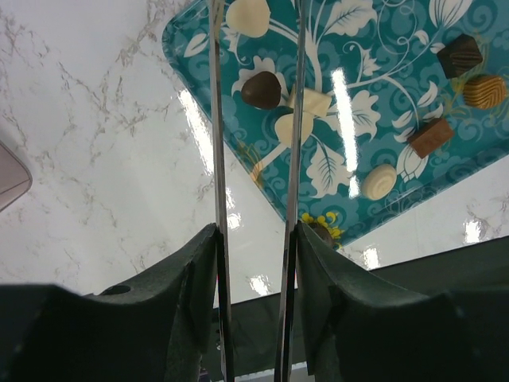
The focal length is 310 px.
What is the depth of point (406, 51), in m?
0.268
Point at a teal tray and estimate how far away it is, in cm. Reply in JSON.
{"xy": [377, 45], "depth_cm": 26.6}
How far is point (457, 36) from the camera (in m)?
0.264
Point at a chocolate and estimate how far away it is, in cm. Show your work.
Location: (460, 56)
Endpoints: (451, 43), (467, 70)
Size in pixels = √((467 - 451)² + (70 - 43)²) = 31 px
Physical size ≈ 2.6 cm
Depth = focal length × physical size / size in pixels = 310 × 2.6 / 31 = 26.0 cm
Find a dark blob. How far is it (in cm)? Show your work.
Location: (260, 93)
Endpoints: (244, 83), (280, 95)
Size in pixels = √((280 - 244)² + (95 - 83)²) = 38 px
Physical size ≈ 3.1 cm
Depth = focal length × physical size / size in pixels = 310 × 3.1 / 38 = 25.3 cm
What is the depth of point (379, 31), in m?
0.262
